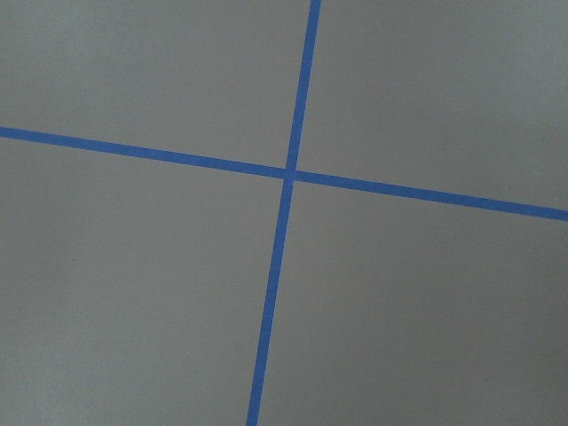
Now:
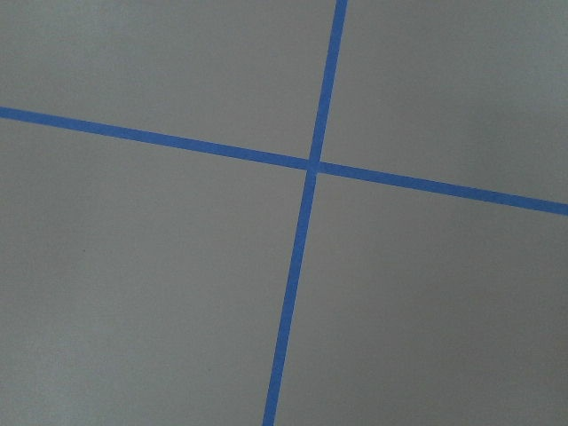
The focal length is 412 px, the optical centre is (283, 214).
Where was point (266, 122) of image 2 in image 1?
[244, 134]
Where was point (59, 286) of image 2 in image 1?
[50, 294]
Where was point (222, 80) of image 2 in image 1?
[202, 96]
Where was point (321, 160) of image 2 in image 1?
[297, 169]
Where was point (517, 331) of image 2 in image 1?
[486, 326]
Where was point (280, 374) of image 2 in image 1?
[263, 374]
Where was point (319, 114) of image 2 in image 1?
[294, 126]
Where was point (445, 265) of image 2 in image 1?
[416, 266]
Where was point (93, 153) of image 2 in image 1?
[81, 167]
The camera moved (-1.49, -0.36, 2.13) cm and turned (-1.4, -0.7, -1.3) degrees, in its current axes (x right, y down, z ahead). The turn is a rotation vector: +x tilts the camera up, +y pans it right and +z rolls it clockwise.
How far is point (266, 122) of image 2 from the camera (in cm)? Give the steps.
In image 1: (244, 134)
Lens distortion: small
Corrected for the turn = (244, 134) rotated by (1.4, 0.7, 1.3) degrees = (251, 123)
Parallax in x = 251 - 266 = -15 px
Pixels from centre = 251 - 283 = -32 px
Depth = (focal length * move right - pixels from centre * move ahead) / parallax = (412 * (-1.49) - (-32) * 2.13) / (-15) = (-613.88 - (-68.16)) / (-15) = -545.72 / (-15) = 36.4 cm
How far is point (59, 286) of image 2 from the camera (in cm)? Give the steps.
In image 1: (50, 294)
Lens distortion: small
Corrected for the turn = (50, 294) rotated by (1.4, 0.7, 1.3) degrees = (56, 278)
Parallax in y = 278 - 286 = -8 px, too small to triangulate
Estimated depth ~ 36.4 cm
